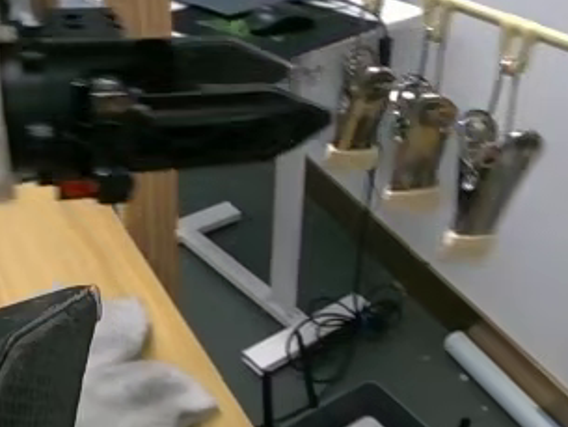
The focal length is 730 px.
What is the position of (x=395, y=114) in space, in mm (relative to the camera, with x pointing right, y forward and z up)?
(41, 265, 36)

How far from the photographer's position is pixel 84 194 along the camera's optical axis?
0.267 m

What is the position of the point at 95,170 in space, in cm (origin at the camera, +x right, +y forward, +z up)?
(-6.6, 25.5, 1.5)

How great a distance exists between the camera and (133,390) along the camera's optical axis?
0.417 m

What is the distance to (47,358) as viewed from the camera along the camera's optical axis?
8.5 centimetres

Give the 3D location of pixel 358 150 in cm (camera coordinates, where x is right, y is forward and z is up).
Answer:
(2.8, 27.1, 2.3)

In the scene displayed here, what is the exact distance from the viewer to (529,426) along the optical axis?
4.178 feet

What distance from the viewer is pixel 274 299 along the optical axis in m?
1.419

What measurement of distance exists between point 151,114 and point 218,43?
1.44 inches

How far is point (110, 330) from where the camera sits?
17.98 inches

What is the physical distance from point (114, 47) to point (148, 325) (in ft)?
0.811

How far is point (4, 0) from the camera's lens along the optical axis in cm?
24.9

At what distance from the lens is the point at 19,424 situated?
7.6 centimetres

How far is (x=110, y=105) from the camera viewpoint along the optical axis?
24.2 cm

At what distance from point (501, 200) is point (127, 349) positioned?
0.269 metres
